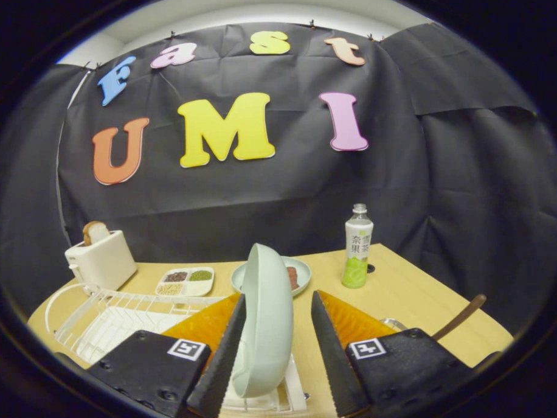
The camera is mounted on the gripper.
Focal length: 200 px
<question>How far is the wooden table at (419, 291) from me, looking through this camera? [mm]</question>
<answer>326 mm</answer>
<question>Tell me the distance from the viewpoint to the spot at pixel (172, 321). [mm]</question>
<answer>281 mm</answer>
<question>Judge whether the spot at pixel (357, 113) lies more than 500 mm away from the camera. Reply YES or NO.</question>
<answer>YES</answer>
<question>Checking: how far is the drink bottle at (358, 247) from my camera right now? [mm]</question>
<answer>383 mm</answer>
<question>Between the wooden table at (419, 291) and the drink bottle at (358, 247), how far is it? [mm]</question>
<answer>213 mm</answer>
<question>What's the range from the camera to the spot at pixel (130, 235)? [mm]</question>
<answer>617 mm</answer>
<question>Along the viewing direction, how far away is the spot at pixel (335, 125)? [mm]</question>
<answer>659 mm</answer>
<question>Next, the distance between the spot at pixel (130, 235) and the spot at pixel (172, 321). [mm]</question>
<answer>532 mm</answer>
